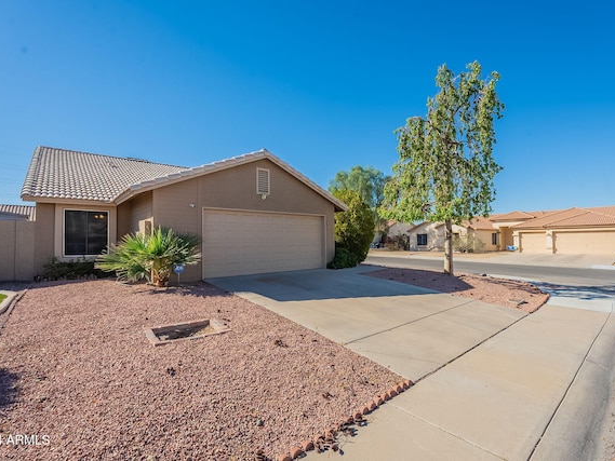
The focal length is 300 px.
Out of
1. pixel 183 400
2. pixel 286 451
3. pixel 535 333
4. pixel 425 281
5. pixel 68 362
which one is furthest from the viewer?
pixel 425 281

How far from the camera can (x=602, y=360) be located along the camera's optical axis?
4825 millimetres

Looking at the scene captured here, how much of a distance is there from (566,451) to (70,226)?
1395 centimetres

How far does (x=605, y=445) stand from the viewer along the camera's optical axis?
2821 mm

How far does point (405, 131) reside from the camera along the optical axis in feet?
39.2

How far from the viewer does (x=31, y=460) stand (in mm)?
2340

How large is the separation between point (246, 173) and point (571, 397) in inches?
405

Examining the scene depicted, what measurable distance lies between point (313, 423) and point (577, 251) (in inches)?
1336

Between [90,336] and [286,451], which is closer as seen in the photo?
[286,451]

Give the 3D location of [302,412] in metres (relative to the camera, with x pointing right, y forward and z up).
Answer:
(-0.05, 3.07, -1.84)

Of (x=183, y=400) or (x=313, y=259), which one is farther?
(x=313, y=259)

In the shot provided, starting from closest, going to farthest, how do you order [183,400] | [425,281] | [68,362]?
[183,400]
[68,362]
[425,281]

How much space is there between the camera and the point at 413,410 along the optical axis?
3221 millimetres

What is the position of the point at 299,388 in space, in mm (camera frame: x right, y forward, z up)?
(-79, 3516, -1821)

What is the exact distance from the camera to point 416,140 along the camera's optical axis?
11750 millimetres

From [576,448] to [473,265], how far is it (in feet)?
64.9

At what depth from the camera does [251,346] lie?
4.61 m

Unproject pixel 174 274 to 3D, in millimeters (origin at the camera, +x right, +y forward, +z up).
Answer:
(-4112, 9608, -1375)

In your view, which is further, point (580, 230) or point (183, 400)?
point (580, 230)

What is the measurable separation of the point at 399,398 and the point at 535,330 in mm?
4519

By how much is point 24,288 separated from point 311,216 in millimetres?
9571

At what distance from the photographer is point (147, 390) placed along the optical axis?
332 cm

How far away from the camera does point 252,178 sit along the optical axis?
11.4 meters
